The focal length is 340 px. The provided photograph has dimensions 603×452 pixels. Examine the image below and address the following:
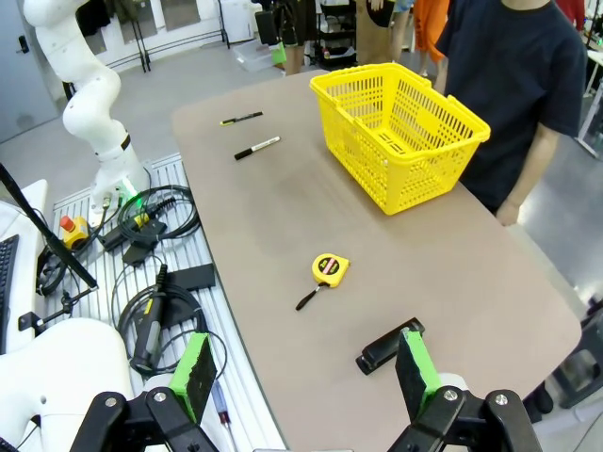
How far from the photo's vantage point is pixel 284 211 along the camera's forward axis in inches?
28.78

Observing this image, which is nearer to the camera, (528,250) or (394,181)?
(394,181)

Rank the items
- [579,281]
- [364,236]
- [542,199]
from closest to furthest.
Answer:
[364,236]
[579,281]
[542,199]

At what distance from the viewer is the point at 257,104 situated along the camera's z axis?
1029 mm

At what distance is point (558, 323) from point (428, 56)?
3.208 m

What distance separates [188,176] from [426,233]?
581 millimetres

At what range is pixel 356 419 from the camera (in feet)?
1.503

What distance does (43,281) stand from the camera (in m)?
0.779

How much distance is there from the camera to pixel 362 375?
503 mm

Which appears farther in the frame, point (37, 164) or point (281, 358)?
point (37, 164)

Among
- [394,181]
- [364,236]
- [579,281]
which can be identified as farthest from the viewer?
[579,281]

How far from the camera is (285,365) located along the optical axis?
519 millimetres

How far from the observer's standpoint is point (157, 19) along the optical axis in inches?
130.37

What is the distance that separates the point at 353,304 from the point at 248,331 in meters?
0.189

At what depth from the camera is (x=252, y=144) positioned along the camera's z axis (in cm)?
89.3

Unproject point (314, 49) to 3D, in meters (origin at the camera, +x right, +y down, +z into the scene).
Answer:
(0.124, -1.869, 3.120)

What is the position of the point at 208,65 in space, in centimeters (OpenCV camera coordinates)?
(-104.1, -187.5, 339.6)

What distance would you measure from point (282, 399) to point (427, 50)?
123.23 inches

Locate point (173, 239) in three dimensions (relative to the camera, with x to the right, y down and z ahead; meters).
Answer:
(-0.347, 0.017, 0.881)

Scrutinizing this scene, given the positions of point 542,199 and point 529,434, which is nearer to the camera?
point 529,434

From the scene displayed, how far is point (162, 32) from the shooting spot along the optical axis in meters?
3.468

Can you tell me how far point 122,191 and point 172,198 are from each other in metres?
0.162

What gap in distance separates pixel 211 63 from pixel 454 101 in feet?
11.467
